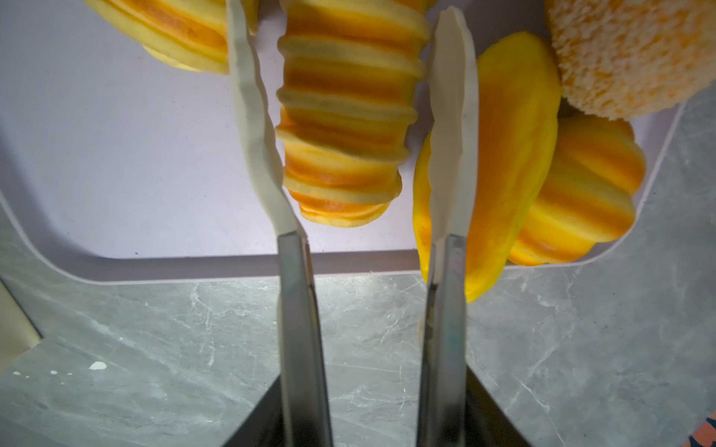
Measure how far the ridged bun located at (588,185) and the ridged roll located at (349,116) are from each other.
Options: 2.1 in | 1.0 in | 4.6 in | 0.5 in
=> 4.6 in
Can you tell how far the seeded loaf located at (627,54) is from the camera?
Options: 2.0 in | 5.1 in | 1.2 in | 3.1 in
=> 3.1 in
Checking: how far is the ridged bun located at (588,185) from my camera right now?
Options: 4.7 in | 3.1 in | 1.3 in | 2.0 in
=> 4.7 in
